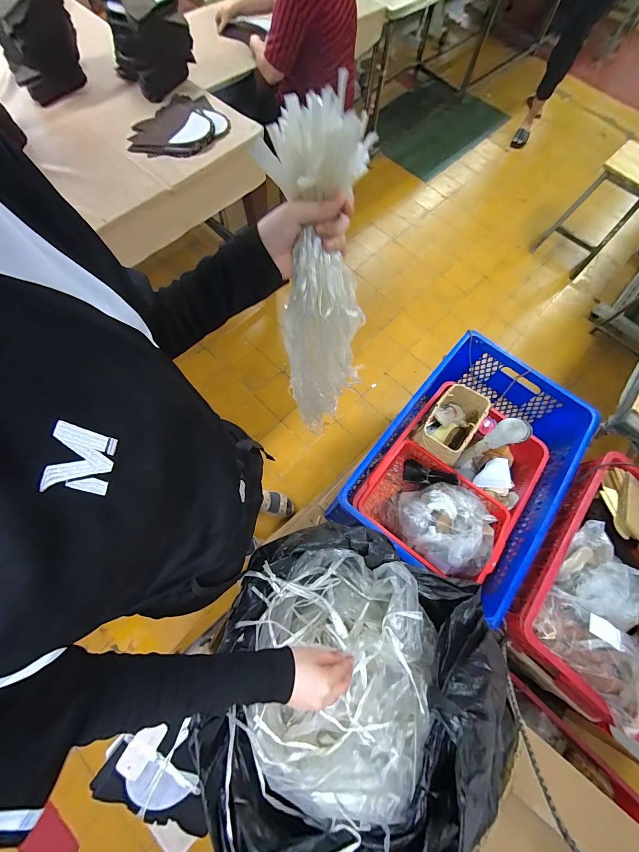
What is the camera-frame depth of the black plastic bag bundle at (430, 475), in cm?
104.4
